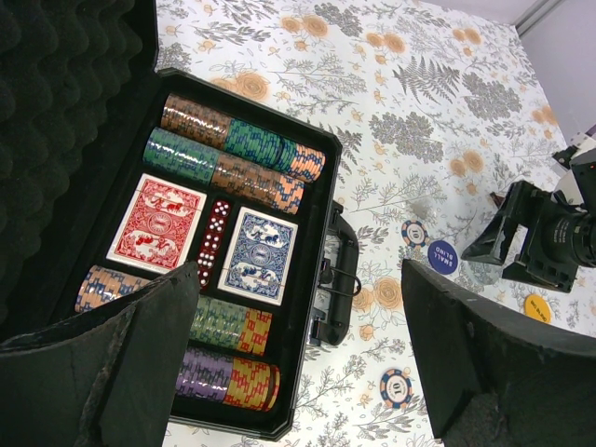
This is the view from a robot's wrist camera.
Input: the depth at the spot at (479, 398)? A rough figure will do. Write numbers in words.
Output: three inches
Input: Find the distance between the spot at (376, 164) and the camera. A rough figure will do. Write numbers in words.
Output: twenty inches
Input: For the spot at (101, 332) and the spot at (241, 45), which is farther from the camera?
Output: the spot at (241, 45)
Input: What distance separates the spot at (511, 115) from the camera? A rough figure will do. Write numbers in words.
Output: twenty-six inches
